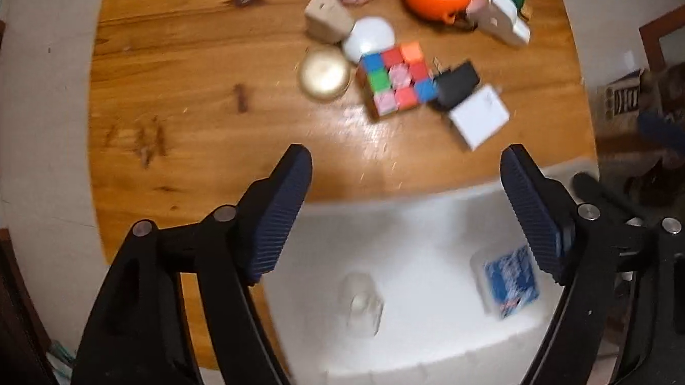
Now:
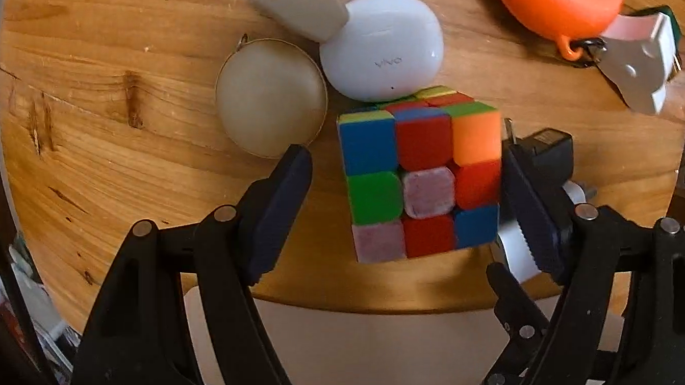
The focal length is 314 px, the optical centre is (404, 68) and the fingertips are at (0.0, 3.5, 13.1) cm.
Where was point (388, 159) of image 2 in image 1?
[381, 65]
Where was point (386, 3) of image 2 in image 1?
[366, 22]
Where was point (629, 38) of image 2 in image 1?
[481, 6]
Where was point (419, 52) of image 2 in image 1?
[384, 37]
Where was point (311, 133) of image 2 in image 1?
[346, 82]
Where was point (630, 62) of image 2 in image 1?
[491, 18]
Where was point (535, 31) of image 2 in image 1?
[431, 17]
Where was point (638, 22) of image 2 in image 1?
out of view
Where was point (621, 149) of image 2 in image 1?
[520, 70]
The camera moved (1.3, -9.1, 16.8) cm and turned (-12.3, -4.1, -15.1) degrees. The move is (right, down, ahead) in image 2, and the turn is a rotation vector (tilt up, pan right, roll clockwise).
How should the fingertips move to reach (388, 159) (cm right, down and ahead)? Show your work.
Match in image 1: (381, 65)
Lens distortion: small
Without the rotation = (381, 65) rotated by (12.3, 4.1, 15.1) degrees = (414, -6)
Parallax in y = -6 - 159 = -165 px
Pixels from centre = -6 - 68 = -74 px
Depth = (focal length * move down - pixels from centre * move ahead) / parallax = (314 * (-9.1) - (-74) * 16.8) / (-165) = (-2857.4 - (-1243.2)) / (-165) = -1614.2 / (-165) = 9.8 cm
Right of the camera = (x - centre x) * depth / focal length = (388 - 404) * 9.8 / 314 = -0.5 cm
Down from the camera = (y - centre y) * depth / focal length = (159 - 68) * 9.8 / 314 = 2.8 cm
Offset = (right, down, depth) - fingertips = (-0.5, 2.8, 9.8) - (0.0, 3.5, 13.1) = (-0.5, -0.7, -3.3) cm
Between the fingers? maybe
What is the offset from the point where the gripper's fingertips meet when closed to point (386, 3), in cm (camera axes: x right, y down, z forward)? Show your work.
Match in image 1: (366, 22)
Lens distortion: small
Without the rotation = (366, 22) rotated by (12.3, 4.1, 15.1) degrees = (410, -55)
Parallax in y = -55 - 3 = -58 px
Pixels from centre = -55 - 68 = -123 px
Depth = (focal length * move down - pixels from centre * move ahead) / parallax = (314 * (-9.1) - (-123) * 16.8) / (-58) = (-2857.4 - (-2066.4)) / (-58) = -791 / (-58) = 13.6 cm
Right of the camera = (x - centre x) * depth / focal length = (386 - 404) * 13.6 / 314 = -0.8 cm
Down from the camera = (y - centre y) * depth / focal length = (3 - 68) * 13.6 / 314 = -2.8 cm
Offset = (right, down, depth) - fingertips = (-0.8, -2.8, 13.6) - (0.0, 3.5, 13.1) = (-0.8, -6.3, 0.5) cm
Between the fingers? no
